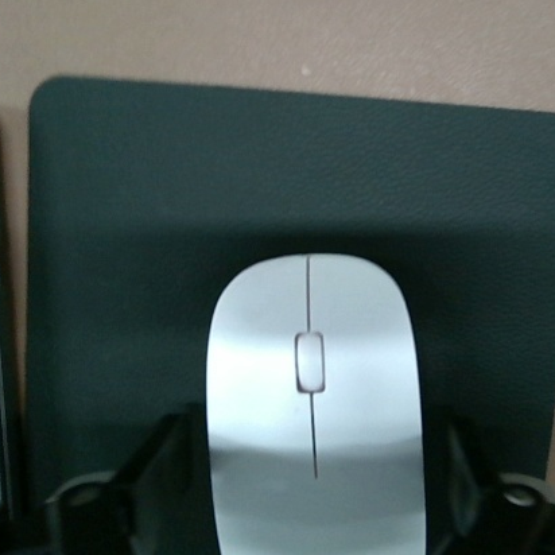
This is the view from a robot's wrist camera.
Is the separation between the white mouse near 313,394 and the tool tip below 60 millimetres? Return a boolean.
true

